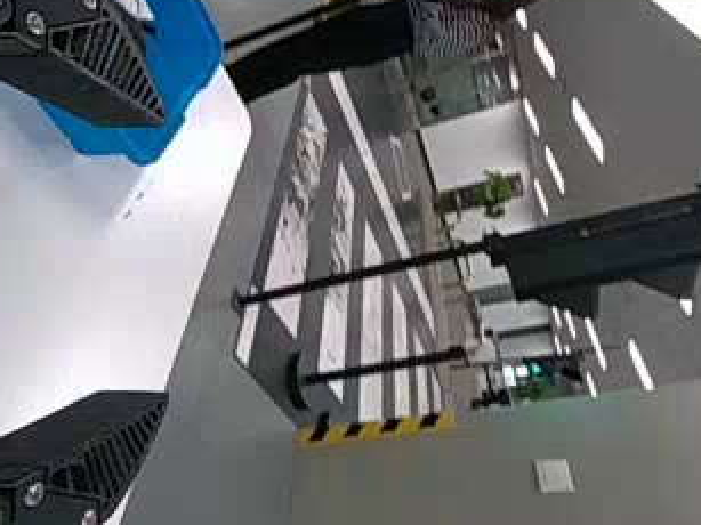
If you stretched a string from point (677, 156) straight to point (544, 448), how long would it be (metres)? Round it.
3.0 metres
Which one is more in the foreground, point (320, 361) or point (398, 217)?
point (320, 361)
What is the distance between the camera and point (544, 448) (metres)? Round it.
2.1 metres
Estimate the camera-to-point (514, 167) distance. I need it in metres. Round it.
8.0 metres
